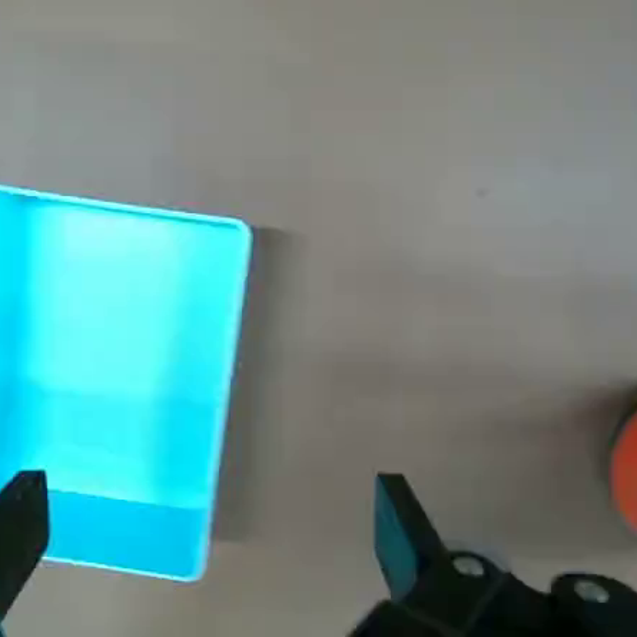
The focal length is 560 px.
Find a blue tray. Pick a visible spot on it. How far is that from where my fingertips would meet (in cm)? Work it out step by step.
Where the fingertips would meet: at (215, 481), depth ≈ 15.6 cm
Blue tray: at (88, 351), depth ≈ 56.4 cm
Forward = object depth - fingertip depth = 56.4 - 15.6 = 40.8 cm
Right of the fingertips ≈ -15.1 cm
Down from the fingertips ≈ 0.0 cm
Straight-line distance = √(forward² + right² + down²) = √(40.8² + (-15.1)² + 0.0²) = 43.5 cm
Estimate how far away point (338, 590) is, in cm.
59.8
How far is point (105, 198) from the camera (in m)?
0.540
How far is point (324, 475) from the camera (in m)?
0.578
